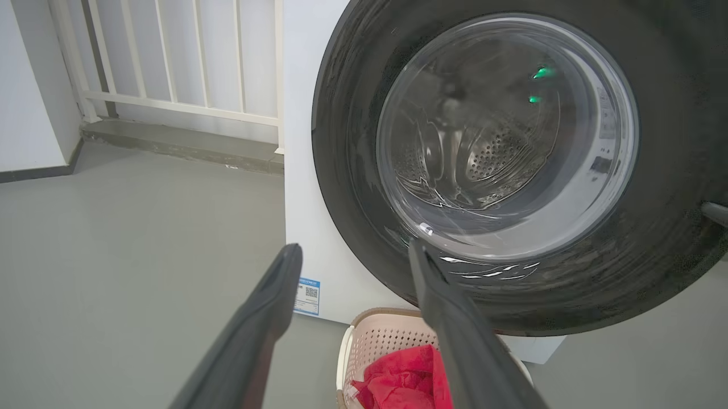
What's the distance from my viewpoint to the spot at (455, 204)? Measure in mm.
The camera is 457 mm from the spot at (455, 204).
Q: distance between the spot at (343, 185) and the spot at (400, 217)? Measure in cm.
Estimated: 10.9 cm.
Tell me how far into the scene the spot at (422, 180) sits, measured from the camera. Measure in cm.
The depth is 44.7 cm.
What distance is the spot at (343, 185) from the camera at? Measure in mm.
Approximately 409 mm.
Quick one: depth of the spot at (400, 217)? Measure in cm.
Maybe 44.8 cm.
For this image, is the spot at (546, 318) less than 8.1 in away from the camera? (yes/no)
No.
